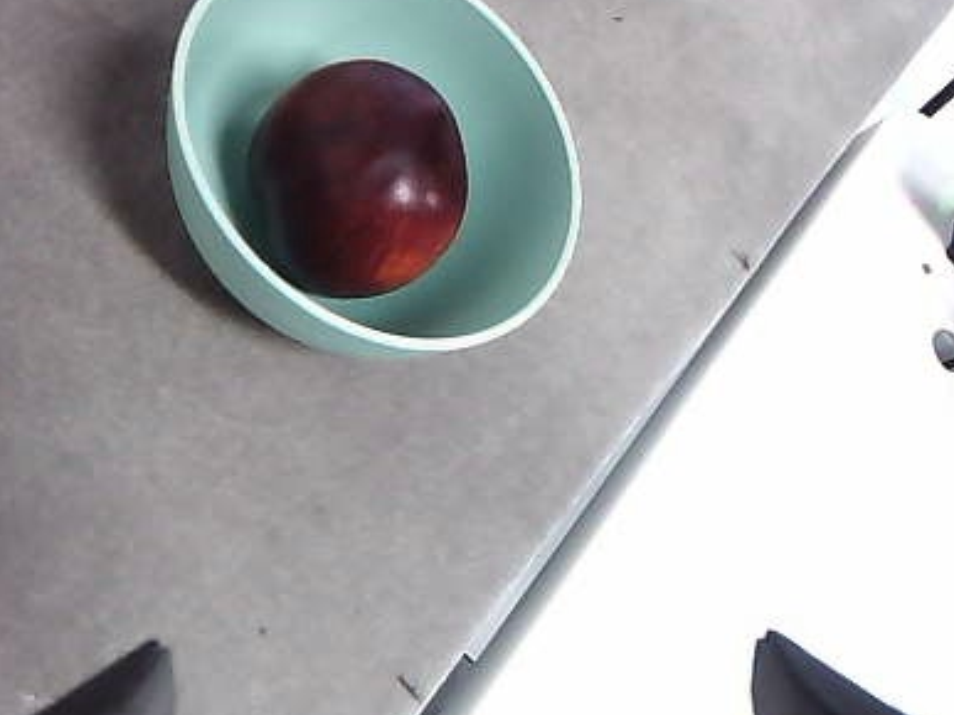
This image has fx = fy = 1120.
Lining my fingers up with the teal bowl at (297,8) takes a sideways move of 2.0 inches left.
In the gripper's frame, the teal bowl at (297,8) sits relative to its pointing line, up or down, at 2.5 inches up.
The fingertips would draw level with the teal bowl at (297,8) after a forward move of 9.6 inches.
